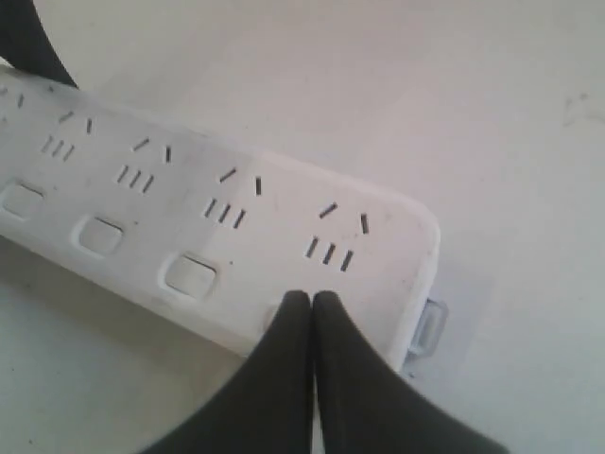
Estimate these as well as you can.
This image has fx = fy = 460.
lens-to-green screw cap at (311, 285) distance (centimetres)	Not found.
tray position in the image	No tray in this image.
